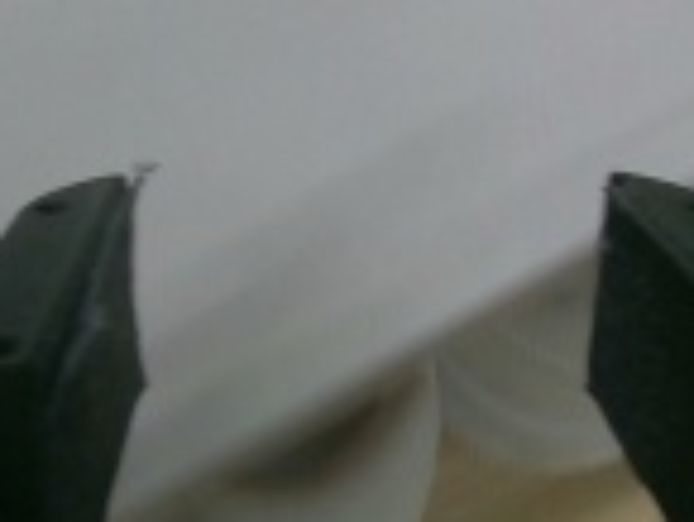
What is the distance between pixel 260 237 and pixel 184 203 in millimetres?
12

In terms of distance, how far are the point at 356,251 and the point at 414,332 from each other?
1.4 cm

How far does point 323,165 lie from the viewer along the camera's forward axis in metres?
0.15

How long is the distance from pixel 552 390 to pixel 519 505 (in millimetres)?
34

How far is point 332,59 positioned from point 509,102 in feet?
0.09

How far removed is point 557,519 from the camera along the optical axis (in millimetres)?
297

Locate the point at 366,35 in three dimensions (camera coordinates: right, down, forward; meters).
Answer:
(0.003, -0.034, 0.156)

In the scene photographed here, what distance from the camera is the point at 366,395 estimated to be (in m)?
0.14

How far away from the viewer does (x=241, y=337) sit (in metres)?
0.14

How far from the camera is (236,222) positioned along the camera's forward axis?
14.3cm

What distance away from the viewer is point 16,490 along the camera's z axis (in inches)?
2.90

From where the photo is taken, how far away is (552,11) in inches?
6.31

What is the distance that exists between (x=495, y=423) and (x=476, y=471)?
0.01m

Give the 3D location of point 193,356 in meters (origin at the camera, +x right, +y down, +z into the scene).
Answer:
(-0.020, 0.012, 0.136)

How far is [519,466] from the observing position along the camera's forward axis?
0.30 metres

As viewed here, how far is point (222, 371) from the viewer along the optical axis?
13.5cm

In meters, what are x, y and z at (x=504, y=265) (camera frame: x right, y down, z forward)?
(0.021, 0.000, 0.144)
